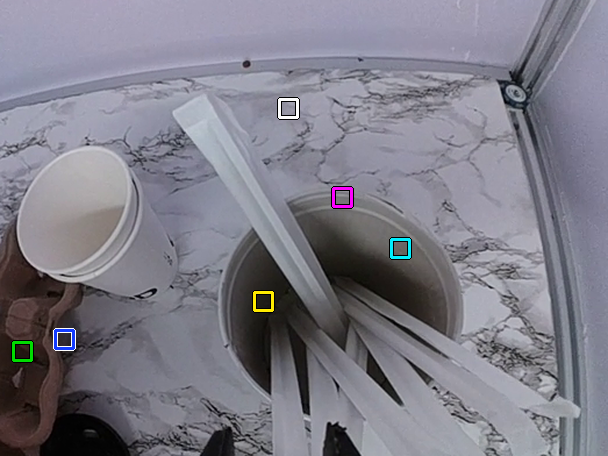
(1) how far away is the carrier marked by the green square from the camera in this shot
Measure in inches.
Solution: 11.3
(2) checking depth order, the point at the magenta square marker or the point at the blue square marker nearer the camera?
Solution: point at the magenta square marker
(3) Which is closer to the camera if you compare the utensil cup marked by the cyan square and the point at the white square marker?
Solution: utensil cup marked by the cyan square
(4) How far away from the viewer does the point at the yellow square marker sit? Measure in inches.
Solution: 8.2
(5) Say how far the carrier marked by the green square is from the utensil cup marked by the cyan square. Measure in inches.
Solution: 13.0
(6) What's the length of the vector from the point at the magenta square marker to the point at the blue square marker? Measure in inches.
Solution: 11.3
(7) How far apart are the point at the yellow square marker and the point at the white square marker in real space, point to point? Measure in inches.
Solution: 9.7
